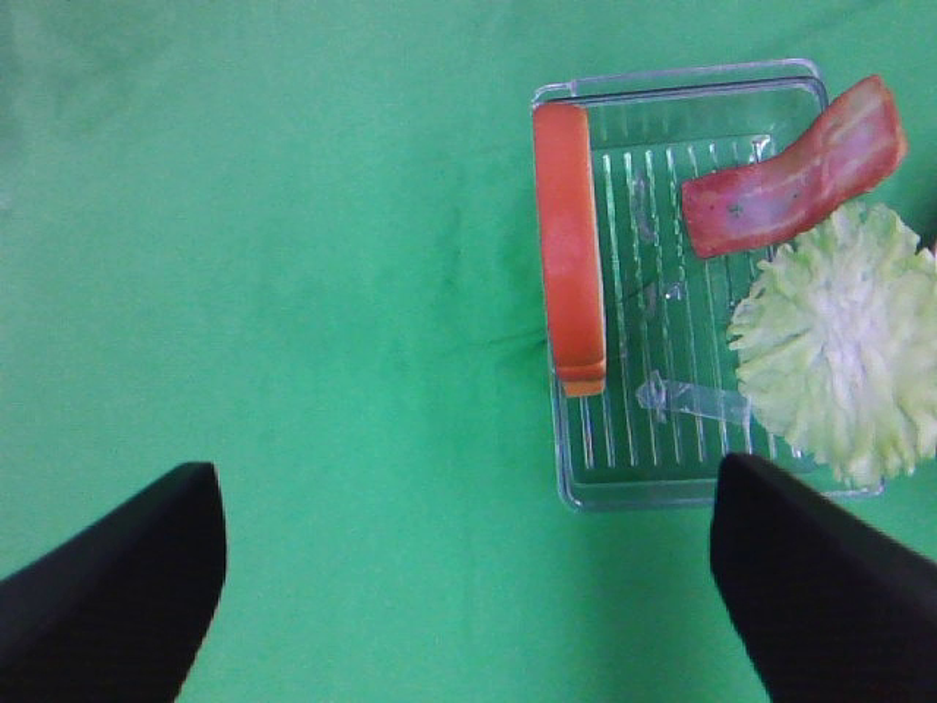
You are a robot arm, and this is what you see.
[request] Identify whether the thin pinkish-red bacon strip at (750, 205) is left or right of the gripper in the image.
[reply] right
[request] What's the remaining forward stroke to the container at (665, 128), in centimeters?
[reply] 27.8 centimeters
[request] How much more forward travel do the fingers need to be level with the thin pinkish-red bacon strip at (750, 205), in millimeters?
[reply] 264 millimeters
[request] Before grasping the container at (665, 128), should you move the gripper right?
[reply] yes
